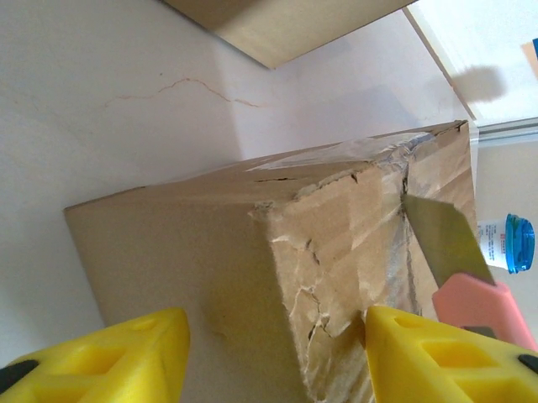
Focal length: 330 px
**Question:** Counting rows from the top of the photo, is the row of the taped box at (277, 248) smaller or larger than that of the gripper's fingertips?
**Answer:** The row number is smaller for the taped box at (277, 248).

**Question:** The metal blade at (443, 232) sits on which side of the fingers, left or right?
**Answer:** From what I can see, right.

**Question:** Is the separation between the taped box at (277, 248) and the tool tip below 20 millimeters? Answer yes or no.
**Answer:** no

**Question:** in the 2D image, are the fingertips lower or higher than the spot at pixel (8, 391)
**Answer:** In the 2D image, the fingertips appear higher than the spot at pixel (8, 391).

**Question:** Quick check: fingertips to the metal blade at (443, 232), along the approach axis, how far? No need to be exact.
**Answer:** 1 inch ahead.

